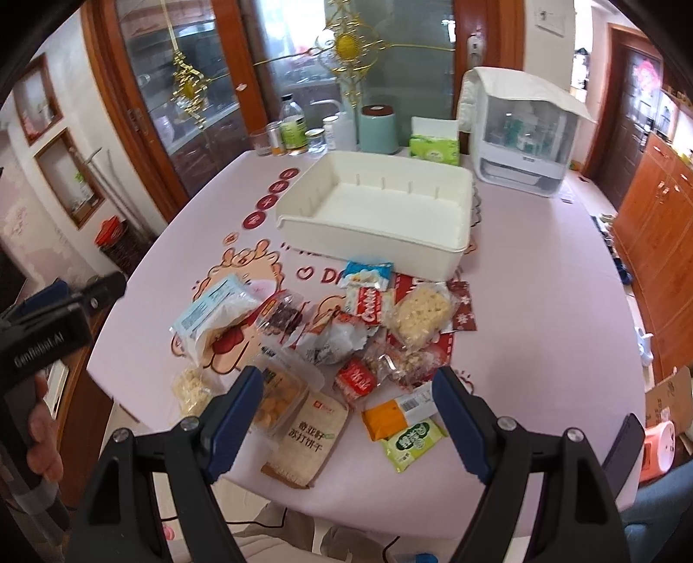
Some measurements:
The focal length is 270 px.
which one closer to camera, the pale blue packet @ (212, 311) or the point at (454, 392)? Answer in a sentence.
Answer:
It's the point at (454, 392).
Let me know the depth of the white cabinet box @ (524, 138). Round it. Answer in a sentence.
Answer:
It's roughly 42 cm from the lens.
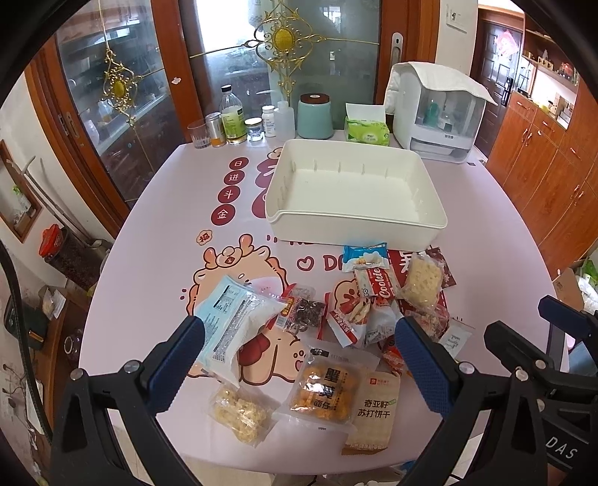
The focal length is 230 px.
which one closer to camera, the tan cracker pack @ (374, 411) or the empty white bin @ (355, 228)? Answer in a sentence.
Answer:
It's the tan cracker pack.
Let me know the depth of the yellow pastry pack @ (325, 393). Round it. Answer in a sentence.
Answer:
It's roughly 24 cm from the lens.
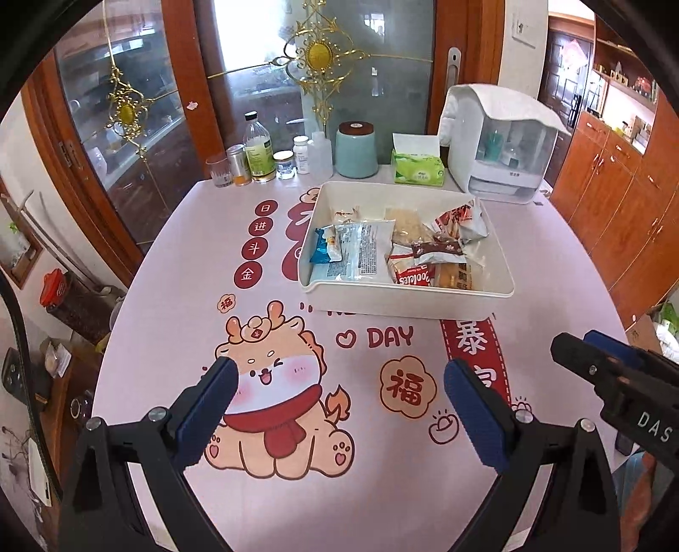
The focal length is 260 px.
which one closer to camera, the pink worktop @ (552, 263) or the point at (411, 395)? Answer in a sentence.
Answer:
It's the point at (411, 395).
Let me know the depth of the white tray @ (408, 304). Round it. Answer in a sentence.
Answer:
It's roughly 36 cm from the lens.
